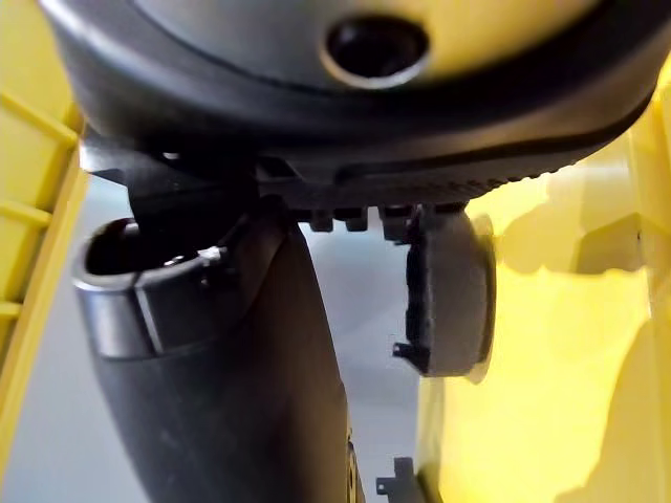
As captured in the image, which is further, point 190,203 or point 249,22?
point 190,203

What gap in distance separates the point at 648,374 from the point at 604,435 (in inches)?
1.08

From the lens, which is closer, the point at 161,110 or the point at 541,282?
the point at 161,110

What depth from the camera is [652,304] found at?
9.1 centimetres

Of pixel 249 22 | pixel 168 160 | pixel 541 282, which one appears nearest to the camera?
pixel 249 22

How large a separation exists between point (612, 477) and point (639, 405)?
26 mm

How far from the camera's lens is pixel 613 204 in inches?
4.24

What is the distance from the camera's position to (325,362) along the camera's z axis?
3.36 inches

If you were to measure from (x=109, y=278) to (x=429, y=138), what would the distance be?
5.8cm

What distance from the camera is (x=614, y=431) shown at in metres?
0.099

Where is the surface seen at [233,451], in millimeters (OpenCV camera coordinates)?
(-21, 37, 60)

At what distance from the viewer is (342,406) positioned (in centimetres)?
9.3

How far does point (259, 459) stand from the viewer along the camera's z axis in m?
0.063

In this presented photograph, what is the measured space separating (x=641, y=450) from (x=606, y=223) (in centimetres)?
7.1

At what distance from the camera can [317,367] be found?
80 millimetres

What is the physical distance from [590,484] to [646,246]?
8.1 cm

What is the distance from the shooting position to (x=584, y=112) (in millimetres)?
56

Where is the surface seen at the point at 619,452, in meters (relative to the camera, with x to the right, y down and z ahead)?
(0.085, 0.060, 0.097)

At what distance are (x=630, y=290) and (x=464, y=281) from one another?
0.092 m

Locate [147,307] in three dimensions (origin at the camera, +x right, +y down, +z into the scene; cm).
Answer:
(-2.9, 0.8, 4.8)

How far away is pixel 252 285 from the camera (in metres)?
0.059

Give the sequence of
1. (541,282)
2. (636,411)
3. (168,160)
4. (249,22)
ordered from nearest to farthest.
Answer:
(249,22), (168,160), (636,411), (541,282)

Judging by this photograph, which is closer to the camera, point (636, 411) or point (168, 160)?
point (168, 160)
